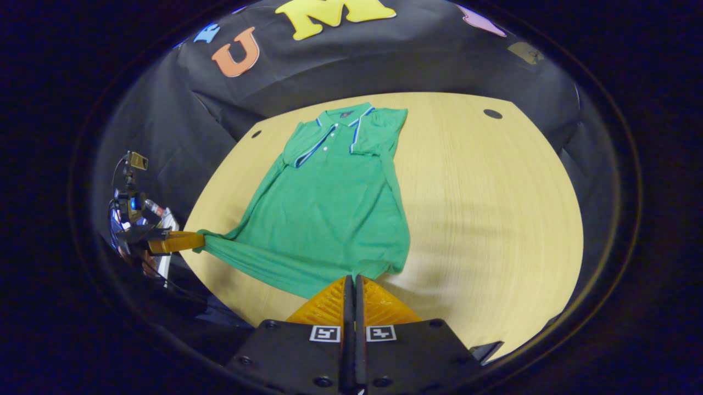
Operator: Length of the straight line joining pixel (340,102) and pixel (286,76)?
A: 25.4 cm
B: 44.2 cm
Robot: A
Operator: Range to pixel (408,291)?
A: 18.3 cm
B: 39.4 cm
Robot: A
Operator: Depth ordering question: pixel (389,229) in front of pixel (232,238) relative to the camera?
A: No
B: Yes
Robot: B
Operator: Which sits closer to the camera, pixel (466,315) or pixel (286,76), in this frame?
A: pixel (466,315)
B: pixel (286,76)
Robot: A
Operator: Between pixel (340,102) and pixel (371,241), which is nearer the lens?
A: pixel (371,241)
B: pixel (340,102)
Robot: A
Operator: Could you work out the distance between pixel (389,229) and pixel (466,315)?
A: 8.7 cm
B: 35.3 cm
C: 17.5 cm
D: 71.2 cm
Robot: C
